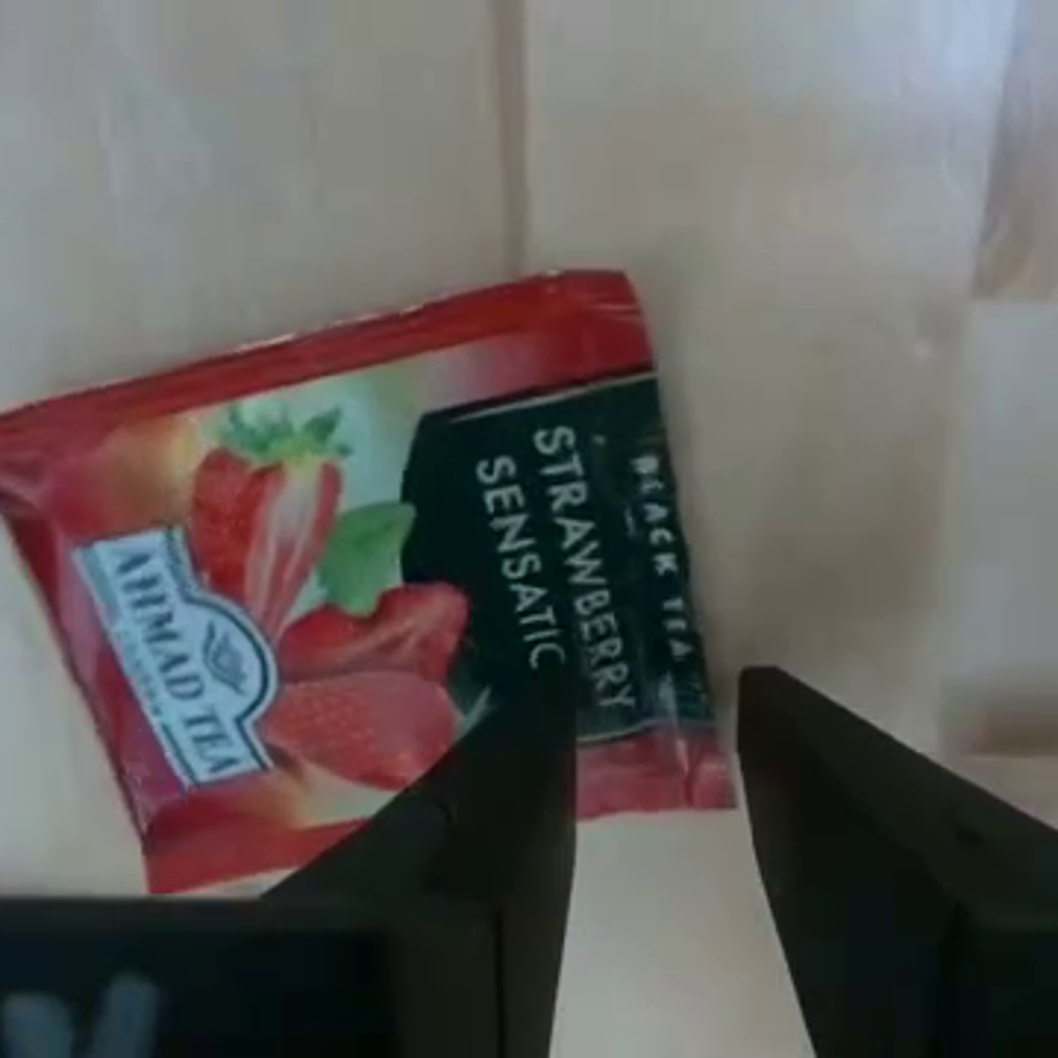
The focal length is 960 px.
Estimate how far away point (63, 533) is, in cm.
10.9
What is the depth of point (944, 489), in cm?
10.2
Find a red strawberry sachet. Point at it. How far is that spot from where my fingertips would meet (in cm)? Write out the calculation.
Where the fingertips would meet: at (661, 699), depth ≈ 10.9 cm
Red strawberry sachet: at (371, 559), depth ≈ 10.7 cm
Forward = object depth − fingertip depth = 10.7 − 10.9 = -0.2 cm
Right of the fingertips ≈ -3.3 cm
Down from the fingertips ≈ -1.6 cm
Straight-line distance = √(forward² + right² + down²) = √((-0.2)² + (-3.3)² + (-1.6)²) = 3.7 cm
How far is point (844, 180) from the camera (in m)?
0.092
